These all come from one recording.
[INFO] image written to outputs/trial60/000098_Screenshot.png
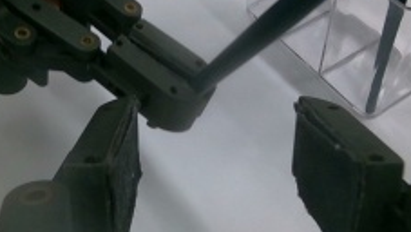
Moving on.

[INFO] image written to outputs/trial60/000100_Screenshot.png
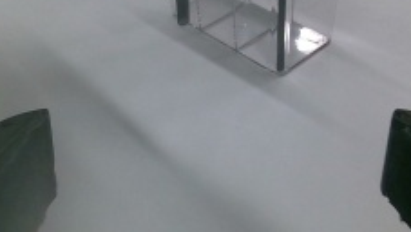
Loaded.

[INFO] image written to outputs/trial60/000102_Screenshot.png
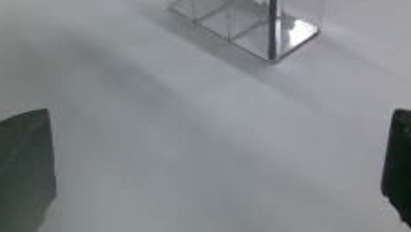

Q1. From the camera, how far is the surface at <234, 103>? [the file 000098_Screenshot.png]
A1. Around 0.254 m

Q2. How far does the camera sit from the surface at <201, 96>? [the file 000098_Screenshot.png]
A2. Around 0.142 m

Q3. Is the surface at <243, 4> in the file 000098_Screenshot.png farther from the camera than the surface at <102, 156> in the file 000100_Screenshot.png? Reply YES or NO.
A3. YES

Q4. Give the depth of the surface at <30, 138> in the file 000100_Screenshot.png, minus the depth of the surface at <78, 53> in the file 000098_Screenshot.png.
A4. -0.058 m

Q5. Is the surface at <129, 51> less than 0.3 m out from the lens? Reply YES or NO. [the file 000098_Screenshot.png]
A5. YES

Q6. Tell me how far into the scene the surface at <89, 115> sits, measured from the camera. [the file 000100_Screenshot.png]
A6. Around 0.262 m

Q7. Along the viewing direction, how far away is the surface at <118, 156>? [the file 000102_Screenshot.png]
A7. Around 0.232 m

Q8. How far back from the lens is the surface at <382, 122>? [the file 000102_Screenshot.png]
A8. Around 0.233 m

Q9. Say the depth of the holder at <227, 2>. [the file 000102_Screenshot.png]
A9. Around 0.276 m

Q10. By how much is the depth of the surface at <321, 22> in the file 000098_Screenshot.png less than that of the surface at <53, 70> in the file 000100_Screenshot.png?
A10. 0.076 m

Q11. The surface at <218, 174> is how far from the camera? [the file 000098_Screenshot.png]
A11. Around 0.228 m

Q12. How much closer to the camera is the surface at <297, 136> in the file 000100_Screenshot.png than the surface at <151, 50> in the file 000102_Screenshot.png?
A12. 0.074 m

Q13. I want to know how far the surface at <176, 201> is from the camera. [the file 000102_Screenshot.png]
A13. Around 0.206 m

